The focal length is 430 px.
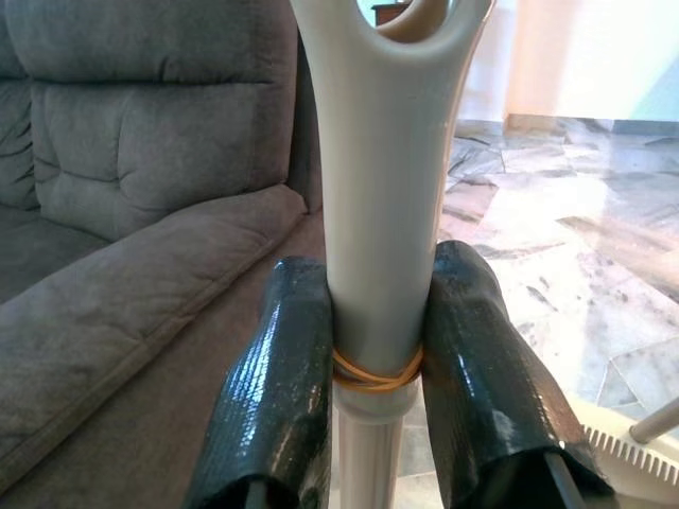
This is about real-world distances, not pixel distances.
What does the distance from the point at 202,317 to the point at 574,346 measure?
96.3cm

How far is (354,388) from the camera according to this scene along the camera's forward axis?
3.54 inches

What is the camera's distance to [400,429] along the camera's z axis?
0.11m

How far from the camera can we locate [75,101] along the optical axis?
35.97 inches

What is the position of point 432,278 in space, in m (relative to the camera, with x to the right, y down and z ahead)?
(0.017, 0.005, 0.083)

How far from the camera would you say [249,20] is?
679 millimetres

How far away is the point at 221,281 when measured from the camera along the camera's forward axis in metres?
0.64

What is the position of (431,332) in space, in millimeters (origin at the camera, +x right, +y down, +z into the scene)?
(15, 14, 77)

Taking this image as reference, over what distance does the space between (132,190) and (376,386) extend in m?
0.88

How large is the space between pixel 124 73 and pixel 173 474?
71.0 cm

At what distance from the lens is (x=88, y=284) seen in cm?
57.1

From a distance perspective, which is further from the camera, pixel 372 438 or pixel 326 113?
pixel 372 438

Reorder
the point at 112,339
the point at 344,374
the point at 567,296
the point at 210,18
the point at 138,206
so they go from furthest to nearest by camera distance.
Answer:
the point at 567,296 > the point at 138,206 > the point at 210,18 > the point at 112,339 > the point at 344,374

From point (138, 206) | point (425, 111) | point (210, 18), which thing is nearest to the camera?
point (425, 111)

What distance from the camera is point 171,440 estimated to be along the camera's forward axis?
2.013 ft

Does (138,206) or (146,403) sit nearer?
(146,403)

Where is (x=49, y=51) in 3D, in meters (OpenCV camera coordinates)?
(-0.608, -0.416, 0.892)

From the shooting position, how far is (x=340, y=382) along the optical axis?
9.1 centimetres

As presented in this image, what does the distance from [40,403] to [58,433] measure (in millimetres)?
37

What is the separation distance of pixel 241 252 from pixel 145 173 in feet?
0.96

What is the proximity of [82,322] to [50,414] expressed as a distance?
111 millimetres

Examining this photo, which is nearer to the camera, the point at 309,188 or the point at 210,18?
the point at 210,18

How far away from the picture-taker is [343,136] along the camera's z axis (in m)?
0.07
